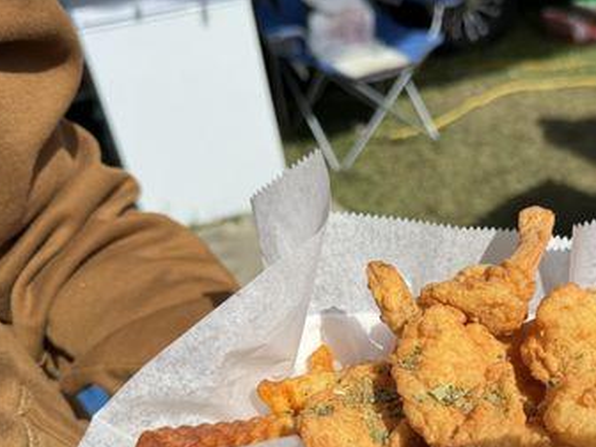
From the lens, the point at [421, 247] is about 50 cm away.
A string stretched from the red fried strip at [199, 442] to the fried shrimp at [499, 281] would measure 13 cm.
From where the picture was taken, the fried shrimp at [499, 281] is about 46 cm away.
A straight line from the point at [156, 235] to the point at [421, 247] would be 15 cm long.
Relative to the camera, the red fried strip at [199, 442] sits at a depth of 44 cm.
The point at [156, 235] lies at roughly 58 cm from the camera.
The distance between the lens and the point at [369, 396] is 46 cm.
